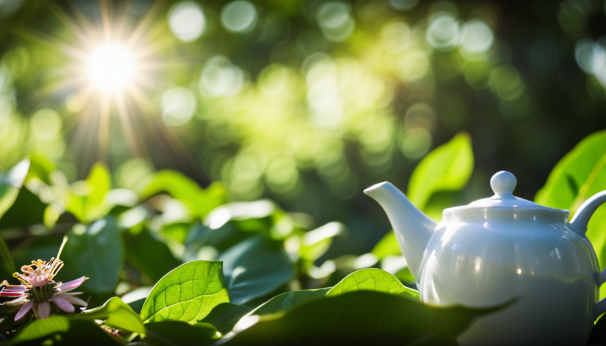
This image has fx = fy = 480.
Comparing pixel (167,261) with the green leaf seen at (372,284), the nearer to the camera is the green leaf seen at (372,284).
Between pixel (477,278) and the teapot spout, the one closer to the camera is pixel (477,278).
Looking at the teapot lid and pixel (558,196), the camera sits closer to the teapot lid.
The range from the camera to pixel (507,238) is 11.2 inches.
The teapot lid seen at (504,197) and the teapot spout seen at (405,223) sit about 2.7 inches from each other.
